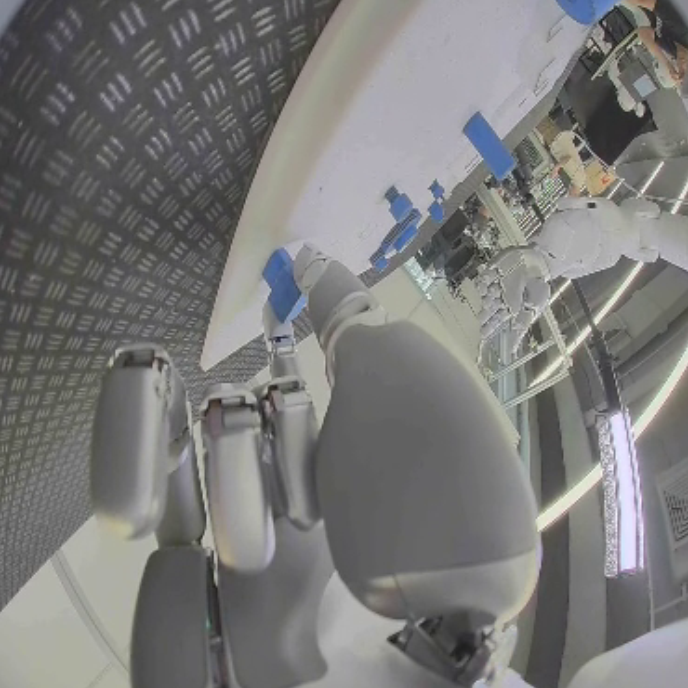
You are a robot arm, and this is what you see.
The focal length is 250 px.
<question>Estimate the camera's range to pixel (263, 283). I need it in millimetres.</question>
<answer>143</answer>
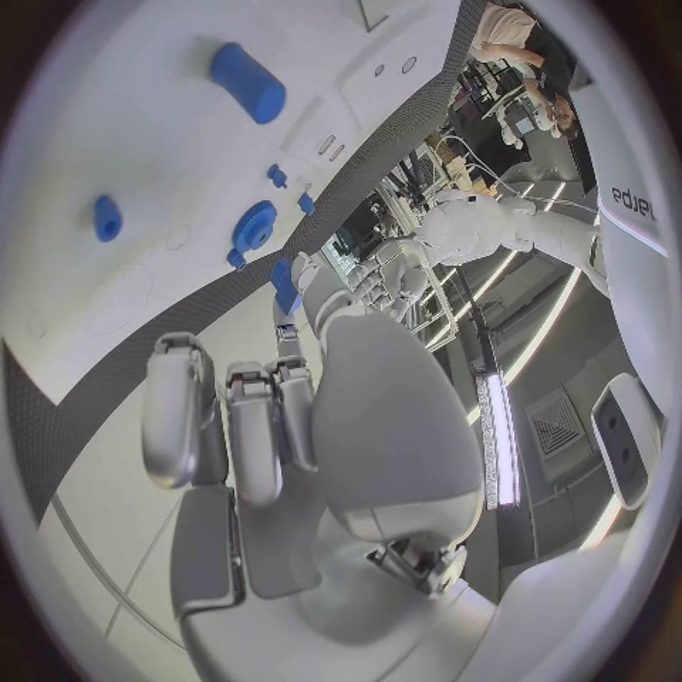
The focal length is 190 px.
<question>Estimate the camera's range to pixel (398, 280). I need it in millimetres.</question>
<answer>294</answer>
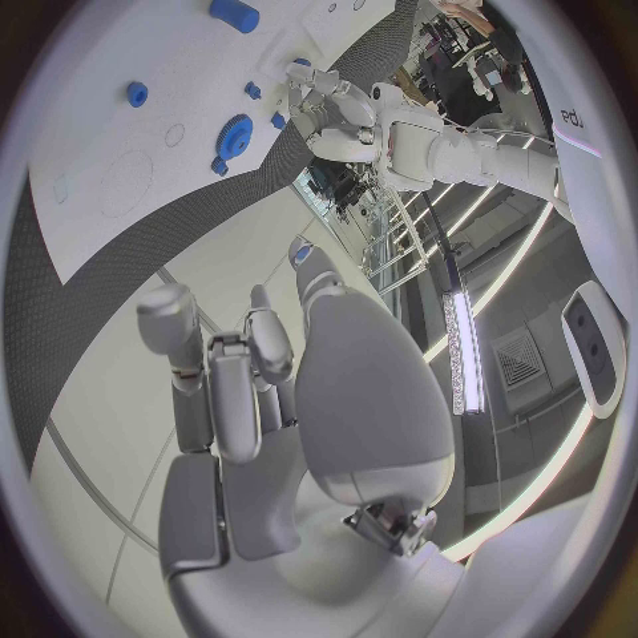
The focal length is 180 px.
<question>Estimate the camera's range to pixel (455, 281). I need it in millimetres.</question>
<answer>592</answer>
